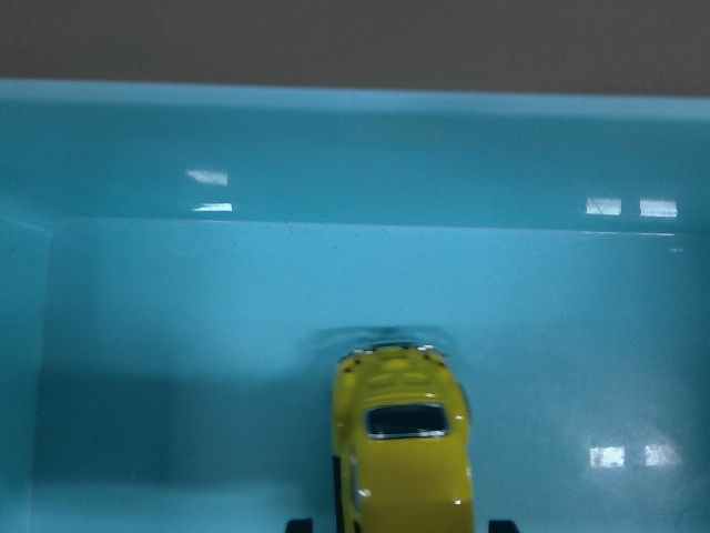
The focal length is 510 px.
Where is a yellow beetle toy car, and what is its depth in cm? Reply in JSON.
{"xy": [401, 408], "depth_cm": 15.0}
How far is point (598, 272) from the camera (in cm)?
19.3
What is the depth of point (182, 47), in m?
0.208
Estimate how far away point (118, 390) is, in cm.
19.2
